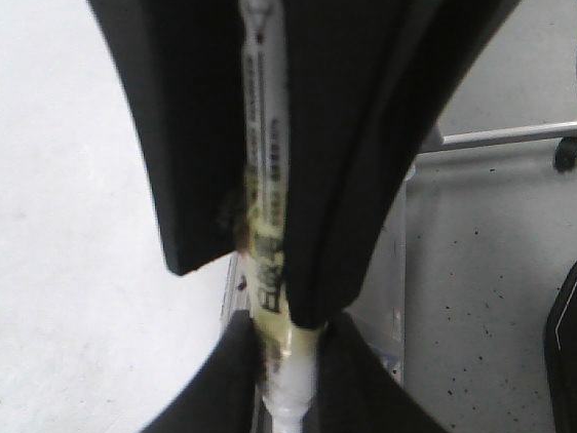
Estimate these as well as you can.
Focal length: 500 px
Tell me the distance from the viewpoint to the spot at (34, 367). 221mm.
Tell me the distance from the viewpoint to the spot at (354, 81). 70mm.
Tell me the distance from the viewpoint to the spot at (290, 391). 105mm.
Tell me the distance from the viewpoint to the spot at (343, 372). 87mm.
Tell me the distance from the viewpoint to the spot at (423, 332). 944mm.
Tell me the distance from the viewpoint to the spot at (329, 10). 67mm.
